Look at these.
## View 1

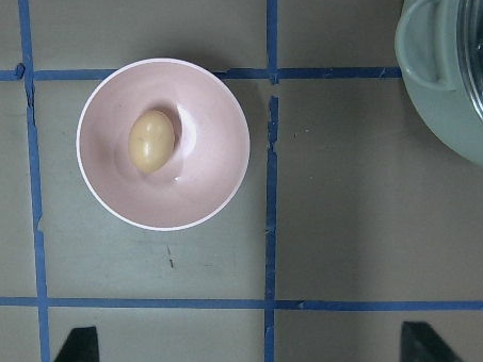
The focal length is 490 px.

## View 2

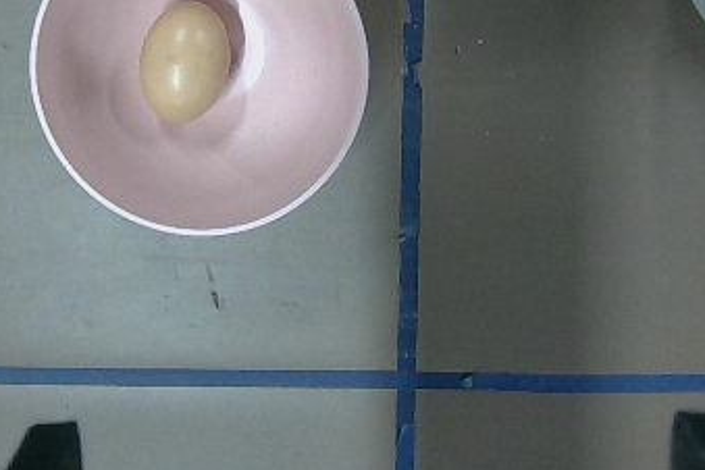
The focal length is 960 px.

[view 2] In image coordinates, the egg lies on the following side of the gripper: left.
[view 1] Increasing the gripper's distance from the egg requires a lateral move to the right.
